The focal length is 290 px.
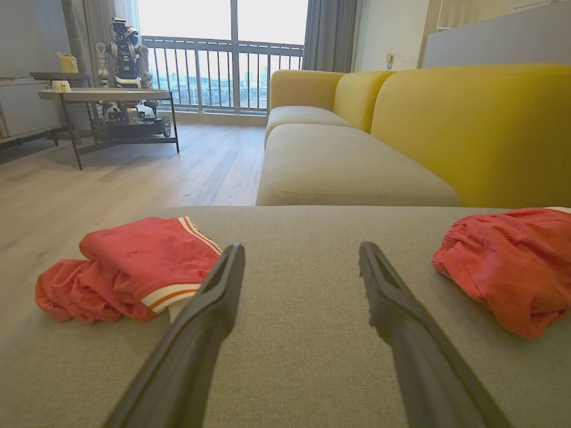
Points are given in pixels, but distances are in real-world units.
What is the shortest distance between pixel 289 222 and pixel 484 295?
0.948ft

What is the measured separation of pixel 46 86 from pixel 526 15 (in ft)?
9.847

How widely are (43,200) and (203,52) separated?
305.4 cm

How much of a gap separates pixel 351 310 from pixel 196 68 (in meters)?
4.247

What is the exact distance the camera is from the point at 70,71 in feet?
8.568

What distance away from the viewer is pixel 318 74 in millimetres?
2834

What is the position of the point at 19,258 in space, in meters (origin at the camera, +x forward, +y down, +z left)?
(1.027, 0.156, 0.936)

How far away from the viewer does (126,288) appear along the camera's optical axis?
0.252 m

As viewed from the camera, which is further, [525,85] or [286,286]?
[525,85]

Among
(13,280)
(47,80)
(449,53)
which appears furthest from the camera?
(47,80)

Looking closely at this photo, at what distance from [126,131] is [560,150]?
2.951m

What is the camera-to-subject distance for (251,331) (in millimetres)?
270

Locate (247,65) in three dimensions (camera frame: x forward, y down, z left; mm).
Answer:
(3836, -1923, 482)

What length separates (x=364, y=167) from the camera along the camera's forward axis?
2.829ft

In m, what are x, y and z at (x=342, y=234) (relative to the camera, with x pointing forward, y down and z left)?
(0.433, 0.031, -0.087)

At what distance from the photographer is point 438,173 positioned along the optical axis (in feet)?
3.200

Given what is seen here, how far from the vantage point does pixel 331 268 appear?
1.156 feet

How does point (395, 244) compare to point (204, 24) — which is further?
point (204, 24)

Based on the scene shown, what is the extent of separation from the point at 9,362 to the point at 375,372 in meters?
0.324

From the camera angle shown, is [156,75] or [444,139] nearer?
[444,139]

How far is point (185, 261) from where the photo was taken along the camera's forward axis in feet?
1.013

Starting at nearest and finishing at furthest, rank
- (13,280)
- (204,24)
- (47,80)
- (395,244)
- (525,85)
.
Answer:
(395,244) < (525,85) < (13,280) < (47,80) < (204,24)

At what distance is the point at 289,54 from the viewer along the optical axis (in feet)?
12.350
